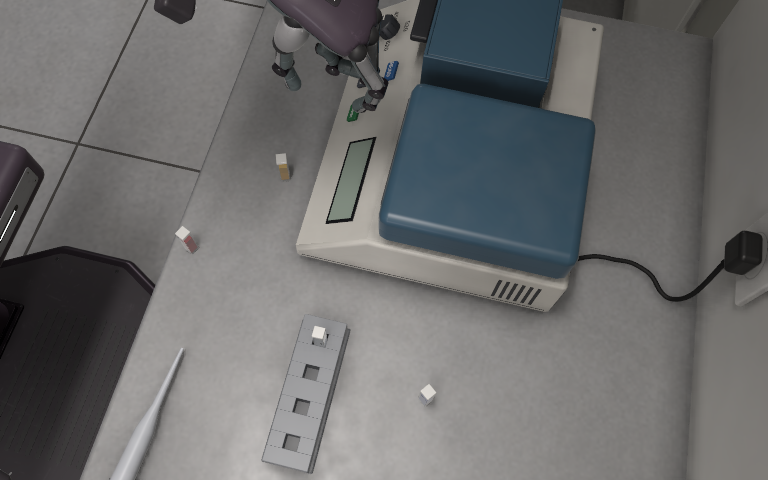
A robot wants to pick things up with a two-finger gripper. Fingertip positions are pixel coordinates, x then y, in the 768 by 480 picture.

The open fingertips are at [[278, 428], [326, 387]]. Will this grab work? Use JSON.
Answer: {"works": false, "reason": "too_narrow"}

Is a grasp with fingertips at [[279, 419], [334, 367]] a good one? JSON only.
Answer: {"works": false, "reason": "too_narrow"}

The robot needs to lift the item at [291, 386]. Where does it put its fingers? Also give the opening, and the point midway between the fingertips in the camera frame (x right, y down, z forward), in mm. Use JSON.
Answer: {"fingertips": [[276, 385], [338, 400]], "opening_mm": 74, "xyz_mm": [-89, 177, 801]}

